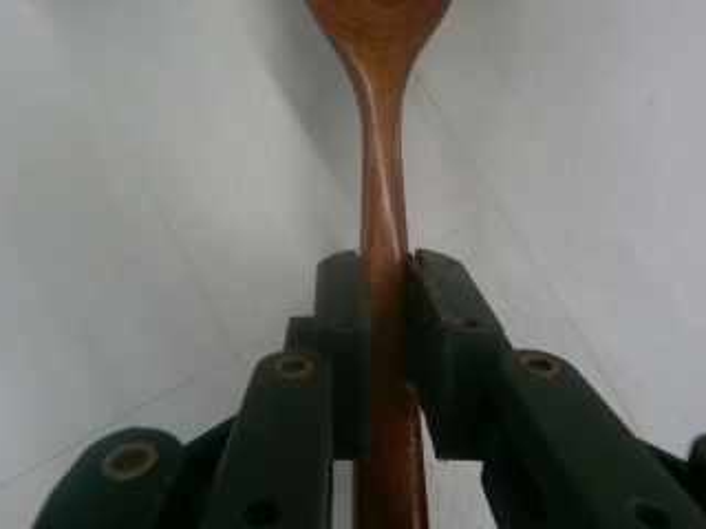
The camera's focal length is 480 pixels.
> depth from camera for the wooden spoon seen at (378, 133)
[inches] Use a full sentence.
From the lens, the wooden spoon seen at (378, 133) is about 4.2 in away.
> Compute the depth of the spot at (495, 78) in camera coordinates. [inches] Use a full sentence.
The depth of the spot at (495, 78) is 6.1 in.
> Guess how far the spot at (270, 54) is from the lens. [inches] Use a full sentence.
The spot at (270, 54) has a depth from the camera of 6.1 in.
> I need the actual distance from the spot at (382, 426) to the wooden spoon seen at (378, 133), not the on-screen one. [inches] Use a full sentence.
The estimated distance from the wooden spoon seen at (378, 133) to the spot at (382, 426) is 2.4 in.
> In this picture, how far from the camera is the spot at (521, 38) (inches)? Use a full sentence.
The spot at (521, 38) has a depth from the camera of 6.2 in.
